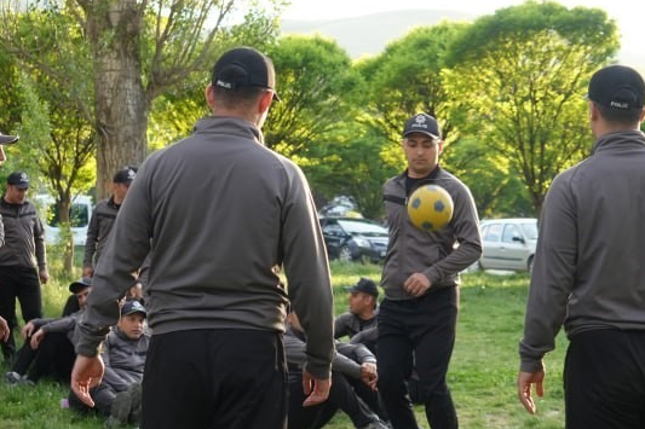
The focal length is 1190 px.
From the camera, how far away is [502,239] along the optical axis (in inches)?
1280

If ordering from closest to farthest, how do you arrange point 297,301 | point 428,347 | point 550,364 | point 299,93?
point 297,301 → point 428,347 → point 550,364 → point 299,93

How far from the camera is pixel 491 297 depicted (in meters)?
23.9

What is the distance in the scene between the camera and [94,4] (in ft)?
43.6

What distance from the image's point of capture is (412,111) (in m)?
48.3

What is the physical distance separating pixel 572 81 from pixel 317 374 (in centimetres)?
3462

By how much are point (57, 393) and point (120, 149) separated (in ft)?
12.0

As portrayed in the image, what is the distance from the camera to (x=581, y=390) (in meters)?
4.62

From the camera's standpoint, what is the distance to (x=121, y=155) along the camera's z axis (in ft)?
43.6

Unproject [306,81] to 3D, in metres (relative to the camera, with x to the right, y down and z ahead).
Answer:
(-0.61, -5.19, 46.68)

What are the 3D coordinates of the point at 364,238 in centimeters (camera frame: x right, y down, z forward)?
(142, 81, 3985)

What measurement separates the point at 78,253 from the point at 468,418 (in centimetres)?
3316

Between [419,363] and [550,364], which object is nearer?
[419,363]

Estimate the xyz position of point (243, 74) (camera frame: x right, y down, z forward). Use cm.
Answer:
(-30, -53, 452)

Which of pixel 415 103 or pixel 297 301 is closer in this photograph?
pixel 297 301

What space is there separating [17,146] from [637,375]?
66.0 ft

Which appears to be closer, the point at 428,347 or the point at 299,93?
the point at 428,347

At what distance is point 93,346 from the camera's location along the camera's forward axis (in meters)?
4.51

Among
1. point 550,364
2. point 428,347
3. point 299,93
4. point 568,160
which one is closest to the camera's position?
point 428,347

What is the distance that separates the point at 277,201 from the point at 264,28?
469 inches

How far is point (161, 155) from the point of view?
4481 mm

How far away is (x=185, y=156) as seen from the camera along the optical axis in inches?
173

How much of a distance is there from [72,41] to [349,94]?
34068 millimetres
